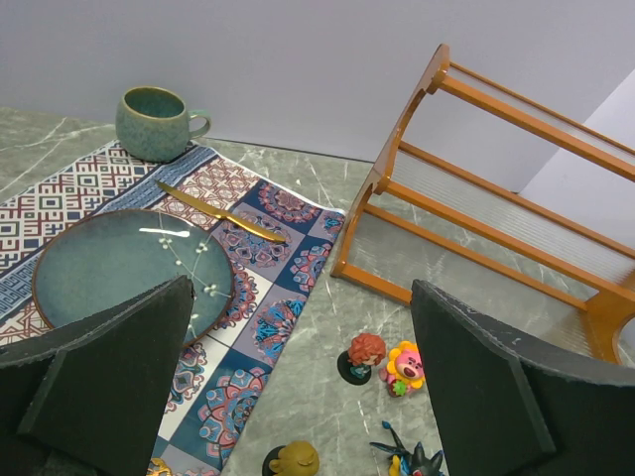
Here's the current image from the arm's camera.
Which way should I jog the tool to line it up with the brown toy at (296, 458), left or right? Left
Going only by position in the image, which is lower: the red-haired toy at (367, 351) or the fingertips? The red-haired toy at (367, 351)
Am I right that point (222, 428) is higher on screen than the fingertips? No
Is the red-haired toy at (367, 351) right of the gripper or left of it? Right
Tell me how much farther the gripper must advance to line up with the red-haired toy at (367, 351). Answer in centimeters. 10.7 centimeters
